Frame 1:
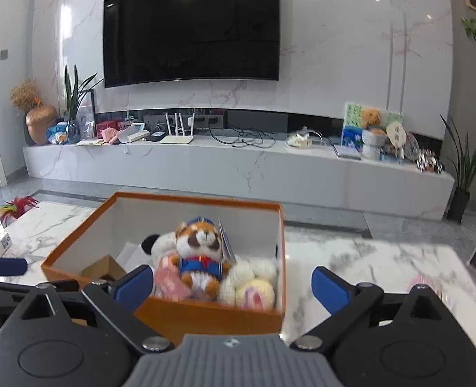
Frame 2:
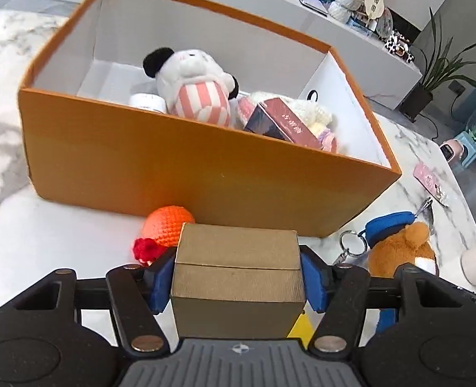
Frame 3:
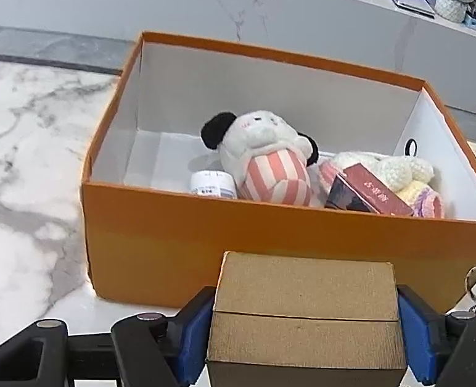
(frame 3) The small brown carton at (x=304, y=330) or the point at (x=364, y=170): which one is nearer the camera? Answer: The small brown carton at (x=304, y=330).
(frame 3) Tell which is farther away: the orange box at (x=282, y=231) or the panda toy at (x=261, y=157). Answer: The panda toy.
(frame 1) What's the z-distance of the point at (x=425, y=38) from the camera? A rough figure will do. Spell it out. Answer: Four feet.
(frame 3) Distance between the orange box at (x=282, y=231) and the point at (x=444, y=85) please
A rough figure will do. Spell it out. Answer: Five feet.
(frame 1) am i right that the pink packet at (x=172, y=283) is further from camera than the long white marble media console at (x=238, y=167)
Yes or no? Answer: No.
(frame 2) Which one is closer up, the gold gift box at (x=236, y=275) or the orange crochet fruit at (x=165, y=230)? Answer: The gold gift box.
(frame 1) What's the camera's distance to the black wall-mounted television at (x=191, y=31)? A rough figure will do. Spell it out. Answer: Four feet.
